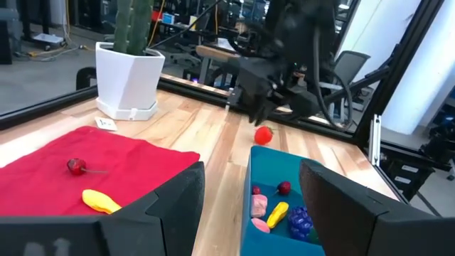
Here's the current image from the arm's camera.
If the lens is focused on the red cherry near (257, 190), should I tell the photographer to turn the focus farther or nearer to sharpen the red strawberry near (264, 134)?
farther

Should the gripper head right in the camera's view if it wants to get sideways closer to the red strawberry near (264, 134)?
yes

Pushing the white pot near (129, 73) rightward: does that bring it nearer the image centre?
yes

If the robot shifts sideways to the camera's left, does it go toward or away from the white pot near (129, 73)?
toward

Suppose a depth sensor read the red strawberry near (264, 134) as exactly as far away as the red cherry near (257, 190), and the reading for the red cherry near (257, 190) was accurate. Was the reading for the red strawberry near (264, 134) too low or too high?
too low

